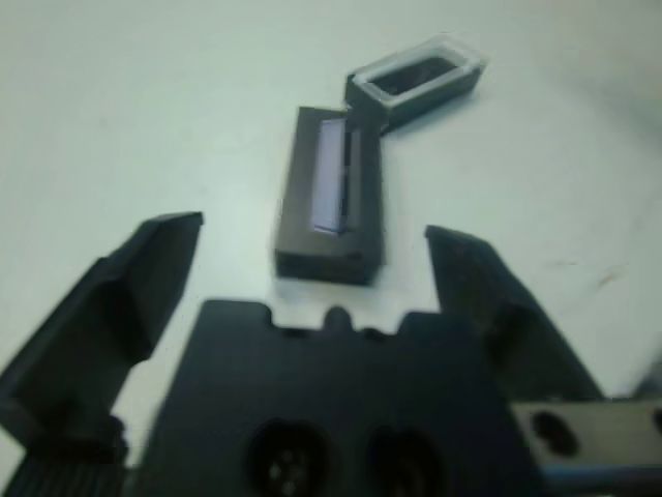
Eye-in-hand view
distance camera to the lid @ x=332, y=198 (centimetres): 15.7
the surface at x=552, y=206 or the box @ x=416, y=80 in front: surface at x=552, y=206
the surface at x=73, y=194 to the surface at x=545, y=117 dist (centimetres): 32.8
the box @ x=416, y=80 → the surface at x=552, y=206 length (centimetres): 12.6
far object the surface at x=73, y=194 vs the surface at x=132, y=26: surface at x=132, y=26
depth at the surface at x=381, y=310 (centimetres): 14.9
